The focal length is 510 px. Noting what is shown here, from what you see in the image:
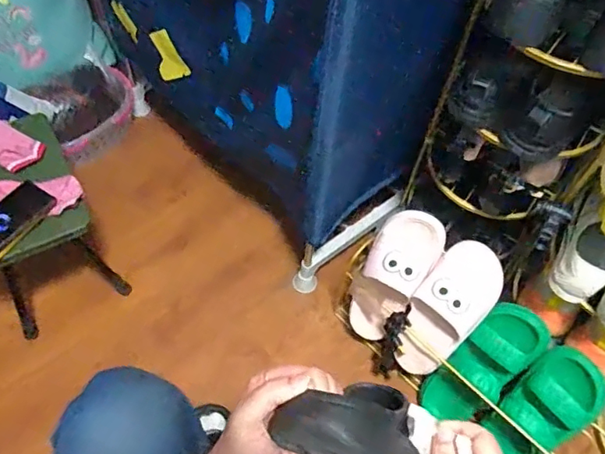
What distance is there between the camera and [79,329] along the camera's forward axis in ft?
3.214

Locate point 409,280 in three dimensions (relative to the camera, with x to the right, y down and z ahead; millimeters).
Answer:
(177, 88, 845)

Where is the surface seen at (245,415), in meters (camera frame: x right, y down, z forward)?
(-0.044, 0.144, 0.392)

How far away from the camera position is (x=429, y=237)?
2.758 ft

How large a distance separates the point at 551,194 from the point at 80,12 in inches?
41.52

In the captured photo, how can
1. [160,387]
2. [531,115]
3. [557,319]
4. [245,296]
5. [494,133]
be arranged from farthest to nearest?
[245,296]
[557,319]
[494,133]
[531,115]
[160,387]

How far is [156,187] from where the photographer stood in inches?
45.33

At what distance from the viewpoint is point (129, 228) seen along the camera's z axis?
1087mm

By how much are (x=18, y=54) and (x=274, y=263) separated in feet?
2.251

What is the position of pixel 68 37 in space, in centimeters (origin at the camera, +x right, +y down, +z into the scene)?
(-52.3, -42.4, 114.5)

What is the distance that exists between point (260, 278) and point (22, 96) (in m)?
0.600

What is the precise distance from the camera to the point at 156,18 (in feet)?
3.067

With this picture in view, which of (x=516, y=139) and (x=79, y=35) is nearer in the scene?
(x=516, y=139)

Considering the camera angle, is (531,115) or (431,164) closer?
(531,115)

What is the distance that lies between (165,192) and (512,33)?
2.564 feet

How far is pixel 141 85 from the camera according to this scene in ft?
4.025

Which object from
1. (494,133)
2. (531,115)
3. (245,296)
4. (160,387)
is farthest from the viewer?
(245,296)

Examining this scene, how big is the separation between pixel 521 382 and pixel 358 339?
0.303m

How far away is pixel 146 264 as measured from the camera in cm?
106.2

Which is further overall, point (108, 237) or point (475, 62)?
point (108, 237)

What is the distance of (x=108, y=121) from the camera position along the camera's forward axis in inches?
46.60

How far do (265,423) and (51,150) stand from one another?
75.2cm

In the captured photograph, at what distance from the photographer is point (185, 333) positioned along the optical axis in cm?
99.0
